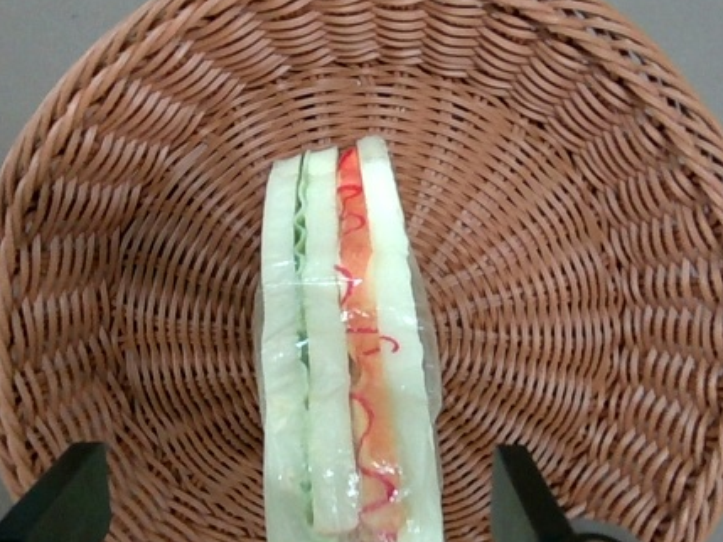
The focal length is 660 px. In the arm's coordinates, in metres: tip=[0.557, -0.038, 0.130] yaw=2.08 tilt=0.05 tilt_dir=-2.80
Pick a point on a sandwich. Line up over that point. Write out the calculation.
Sandwich: pixel (346, 389)
Where the gripper would land: (309, 422)
Offset right in the image ≈ 0.011 m
Offset up in the image ≈ 0.007 m
Image right, in the arm's axes = (cos(yaw), sin(yaw)) = (cos(2.08), sin(2.08)) = (-0.487, 0.873)
Image up, in the arm's axes = (-sin(yaw), cos(yaw)) = (-0.873, -0.487)
Move = offset right × image right + offset up × image up = 0.011 × (-0.487, 0.873) + 0.007 × (-0.873, -0.487) = (-0.011, 0.006) m
Target = tip + move = (0.557, -0.038) + (-0.011, 0.006) = (0.546, -0.032) m
Distance to move = √((-0.011)² + 0.006²) = 0.013 m
Already lined up (within 0.02 m)? 0.013 < 0.02, so yes
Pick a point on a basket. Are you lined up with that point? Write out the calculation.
Basket: pixel (619, 271)
Where the gripper would land: (309, 422)
Offset right in the image ≈ 0.127 m
Offset up in the image ≈ 0.026 m
Image right, in the arm's axes = (cos(yaw), sin(yaw)) = (cos(2.08), sin(2.08)) = (-0.487, 0.873)
Image up, in the arm's axes = (-sin(yaw), cos(yaw)) = (-0.873, -0.487)
Move = offset right × image right + offset up × image up = 0.127 × (-0.487, 0.873) + 0.026 × (-0.873, -0.487) = (-0.085, 0.098) m
Target = tip + move = (0.557, -0.038) + (-0.085, 0.098) = (0.472, 0.060) m
Distance to move = √((-0.085)² + 0.098²) = 0.130 m
Lined up (within 0.02 m)? 0.130 ≥ 0.02, so no
